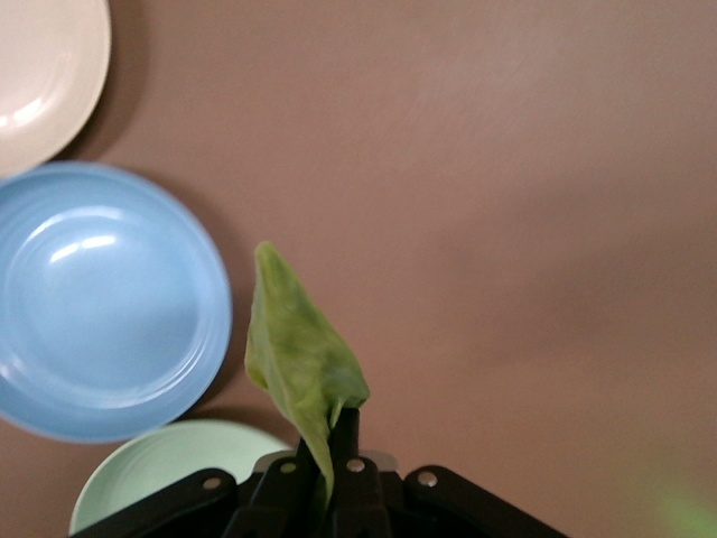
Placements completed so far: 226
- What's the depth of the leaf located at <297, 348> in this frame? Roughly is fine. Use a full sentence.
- The leaf located at <297, 348> appears at a camera distance of 0.13 m.
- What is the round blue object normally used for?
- Serving food
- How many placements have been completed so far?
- 226 placements
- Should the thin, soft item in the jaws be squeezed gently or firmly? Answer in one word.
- Gently
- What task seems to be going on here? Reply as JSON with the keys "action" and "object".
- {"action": "pick and place", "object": "green leaf"}
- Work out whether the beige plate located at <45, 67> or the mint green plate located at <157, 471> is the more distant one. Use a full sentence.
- Of the beige plate located at <45, 67> and the mint green plate located at <157, 471>, the one farther from the camera is the mint green plate.
